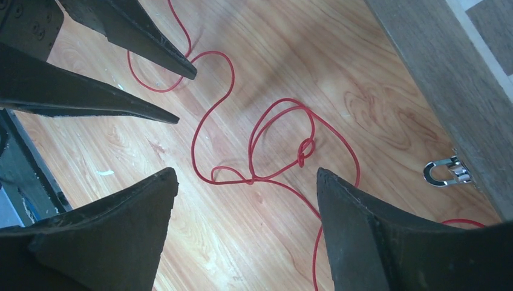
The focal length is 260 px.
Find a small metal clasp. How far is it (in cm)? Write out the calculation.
Pixel: (457, 168)
Opposite edges: (443, 159), (449, 185)
Span in pixels = √((449 − 443)² + (185 − 159)²) = 27 px
True span ≈ 1.4 cm
Depth = focal length × true span ÷ span in pixels = 260 × 1.4 ÷ 27 = 13.5 cm
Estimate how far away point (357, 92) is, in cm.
15.1
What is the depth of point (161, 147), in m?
0.243
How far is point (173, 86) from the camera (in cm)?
22.0
